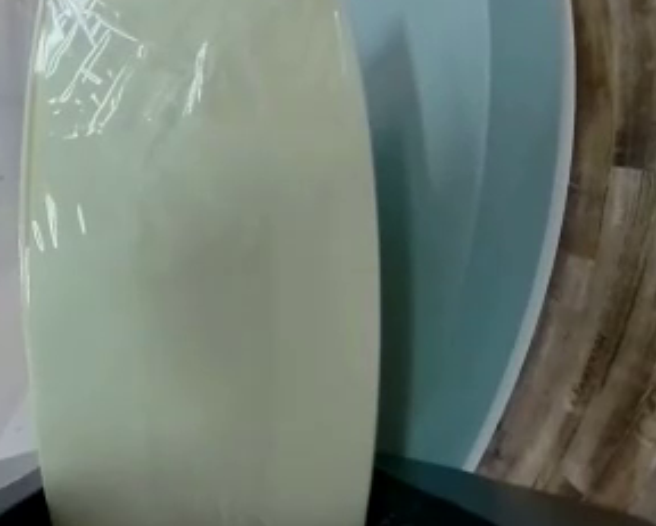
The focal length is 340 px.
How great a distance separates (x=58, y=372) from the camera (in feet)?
0.145

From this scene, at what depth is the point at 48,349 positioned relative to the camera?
4.4 centimetres

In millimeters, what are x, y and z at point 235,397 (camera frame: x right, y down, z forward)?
(-14, 23, 53)

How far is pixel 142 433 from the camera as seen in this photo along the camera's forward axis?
0.048 metres

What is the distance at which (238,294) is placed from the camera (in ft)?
0.176

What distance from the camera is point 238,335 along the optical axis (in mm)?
54

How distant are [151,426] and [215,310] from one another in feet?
0.077

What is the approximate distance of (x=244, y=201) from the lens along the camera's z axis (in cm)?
5.4

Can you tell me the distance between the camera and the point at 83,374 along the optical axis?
0.045 meters

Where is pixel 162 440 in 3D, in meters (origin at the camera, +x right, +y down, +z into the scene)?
(-0.026, 0.031, 0.049)

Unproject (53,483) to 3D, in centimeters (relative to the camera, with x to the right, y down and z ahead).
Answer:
(-4.8, 4.3, 4.3)

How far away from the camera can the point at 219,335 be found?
0.053 metres

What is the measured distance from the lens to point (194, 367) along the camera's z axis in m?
0.051
